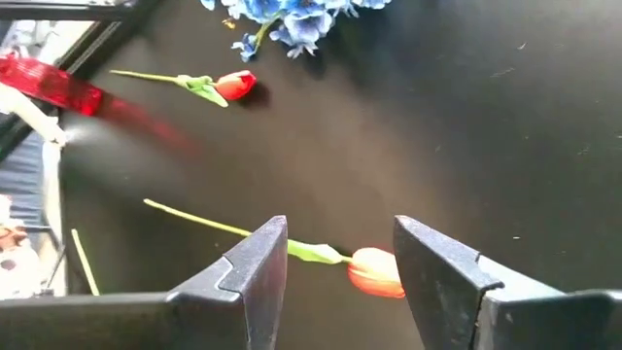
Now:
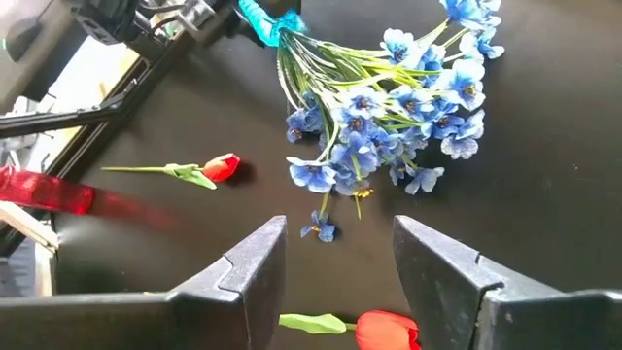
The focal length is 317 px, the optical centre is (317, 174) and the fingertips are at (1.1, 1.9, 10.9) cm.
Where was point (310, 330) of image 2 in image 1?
[304, 256]
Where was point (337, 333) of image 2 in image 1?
[330, 264]
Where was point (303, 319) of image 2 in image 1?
[299, 246]
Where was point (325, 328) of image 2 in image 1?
[318, 257]
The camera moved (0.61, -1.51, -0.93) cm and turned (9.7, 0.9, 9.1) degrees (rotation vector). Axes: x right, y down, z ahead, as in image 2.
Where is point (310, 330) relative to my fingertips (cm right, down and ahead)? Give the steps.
Match in image 1: (304, 256)
Lens distortion: small
Corrected for the turn = (304, 256) rotated by (-9.7, -0.9, -9.1) degrees = (316, 318)
Parallax in y = 318 - 330 = -12 px
Pixels from centre = 318 - 174 = 144 px
Depth = (focal length · move down - pixels from centre · move ahead) / parallax = (317 · (-1.51) - 144 · (-0.93)) / (-12) = (-478.67 - (-133.92)) / (-12) = -344.75 / (-12) = 28.7 cm
Right of the camera = (x - centre x) · depth / focal length = (310 - 317) · 28.7 / 317 = -0.6 cm
Down from the camera = (y - centre y) · depth / focal length = (330 - 174) · 28.7 / 317 = 14.1 cm
Offset = (right, down, depth) - fingertips = (-0.6, 14.1, 28.7) - (1.1, 1.9, 10.9) = (-1.7, 12.2, 17.8) cm
If I closed now, would that point be between the fingertips? no
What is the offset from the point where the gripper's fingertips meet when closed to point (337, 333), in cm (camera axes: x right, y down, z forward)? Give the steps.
Match in image 1: (330, 264)
Lens distortion: small, but the point shifts too little to triangulate reliably
Estimated depth ≈ 27.3 cm
Right of the camera = (x - centre x) · depth / focal length = (337 - 317) · 27.3 / 317 = 1.7 cm
Down from the camera = (y - centre y) · depth / focal length = (333 - 174) · 27.3 / 317 = 13.7 cm
Offset = (right, down, depth) - fingertips = (1.7, 13.7, 27.3) - (1.1, 1.9, 10.9) = (0.6, 11.8, 16.4) cm
If I closed now, would that point be between the fingertips? no
